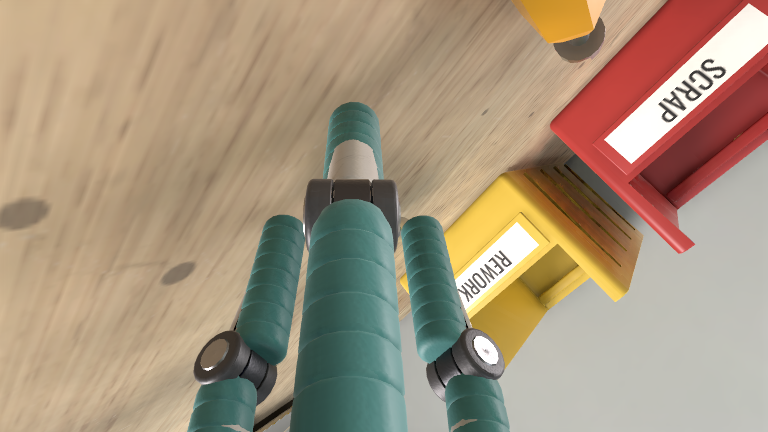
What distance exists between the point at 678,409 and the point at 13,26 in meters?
0.708

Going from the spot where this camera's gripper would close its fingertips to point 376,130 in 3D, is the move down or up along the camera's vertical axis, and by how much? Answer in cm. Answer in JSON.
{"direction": "up", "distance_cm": 2.4}

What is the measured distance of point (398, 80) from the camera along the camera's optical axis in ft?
0.457

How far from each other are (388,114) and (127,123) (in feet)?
0.281

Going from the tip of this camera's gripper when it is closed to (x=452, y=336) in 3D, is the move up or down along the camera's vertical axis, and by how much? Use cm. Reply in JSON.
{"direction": "down", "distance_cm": 2.8}

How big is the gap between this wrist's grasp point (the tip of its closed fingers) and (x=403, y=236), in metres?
0.021

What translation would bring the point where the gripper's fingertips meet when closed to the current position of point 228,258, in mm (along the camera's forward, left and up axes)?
(23, 45, -13)

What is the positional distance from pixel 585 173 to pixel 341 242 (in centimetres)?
58.7

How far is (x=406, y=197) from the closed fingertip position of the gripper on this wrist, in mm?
109

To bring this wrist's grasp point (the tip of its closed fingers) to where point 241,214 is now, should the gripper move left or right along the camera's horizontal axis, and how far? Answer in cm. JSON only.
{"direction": "left", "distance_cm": 3.5}

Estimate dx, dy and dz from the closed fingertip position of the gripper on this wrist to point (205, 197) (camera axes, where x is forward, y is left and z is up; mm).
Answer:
(-13, 38, 7)

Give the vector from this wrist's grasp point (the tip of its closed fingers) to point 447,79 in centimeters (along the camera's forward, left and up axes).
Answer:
(2.9, -3.2, 5.1)

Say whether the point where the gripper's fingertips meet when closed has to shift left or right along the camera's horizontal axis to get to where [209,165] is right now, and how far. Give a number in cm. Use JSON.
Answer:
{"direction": "left", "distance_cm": 3.4}

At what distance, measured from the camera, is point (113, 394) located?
0.592 feet

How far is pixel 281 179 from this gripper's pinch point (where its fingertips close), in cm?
2.7

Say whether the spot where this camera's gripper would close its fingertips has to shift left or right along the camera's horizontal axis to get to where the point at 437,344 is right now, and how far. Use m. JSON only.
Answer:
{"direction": "right", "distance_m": 0.022}

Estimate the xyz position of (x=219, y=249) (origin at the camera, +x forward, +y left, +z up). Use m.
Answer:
(0.146, 0.053, -0.011)

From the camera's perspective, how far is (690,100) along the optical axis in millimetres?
282

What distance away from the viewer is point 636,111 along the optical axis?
0.979 ft

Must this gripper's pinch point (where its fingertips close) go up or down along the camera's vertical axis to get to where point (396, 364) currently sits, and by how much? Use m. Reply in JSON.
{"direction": "down", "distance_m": 0.017}
